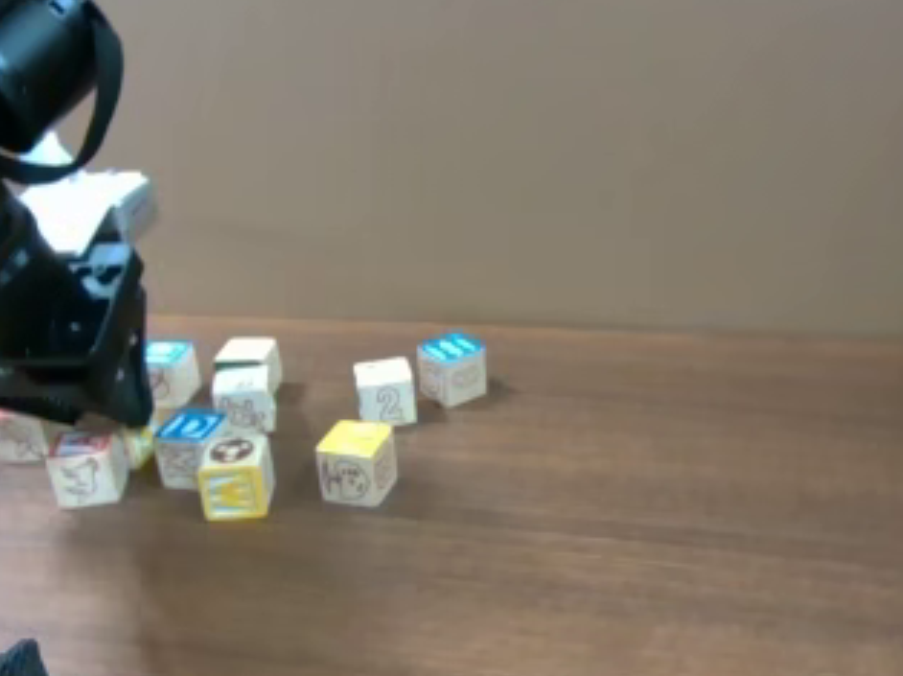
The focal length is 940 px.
Question: 2.4 cm wide hole, the cat cube @ <358, 473> pass or not
Reply YES or NO.
Answer: NO

